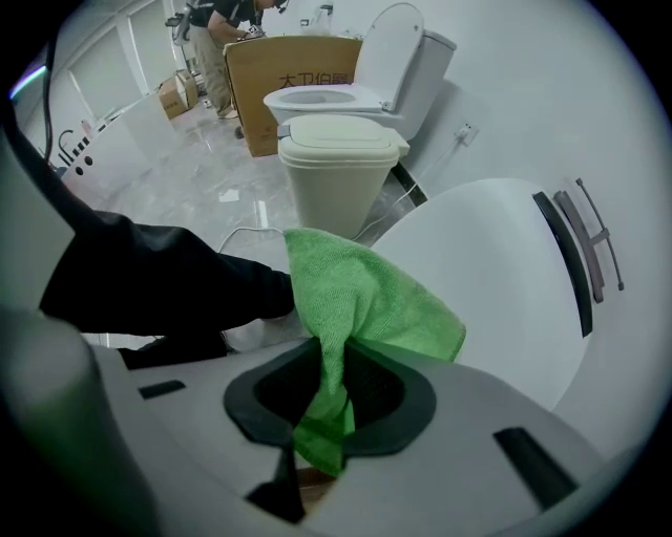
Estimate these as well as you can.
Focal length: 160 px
### Going by depth from the camera, is pixel (425, 316) the nearer one relative to pixel (271, 135)?
yep

### Depth to pixel (470, 180), please. Report lengths in centimeters. Leave out the unit.
45.4

### Based on this photo, what's the distance between pixel (327, 227) and pixel (349, 200)? Report lengths in centimeters. Leave out the unit.
13.2

### For pixel (408, 239) and pixel (327, 227), whose distance to the camera is larger?
pixel (327, 227)

### How far into the scene is pixel (349, 200), counting from the camera? Report lengths in centimeters. Leave out the unit.
41.8

### From this vantage point, how far off is pixel (204, 198)? Report lengths in centimeters. Leave out the unit.
67.4

### From pixel (470, 180), how far is pixel (425, 316)? Report lengths in centimeters. Leave out the unit.
65.7

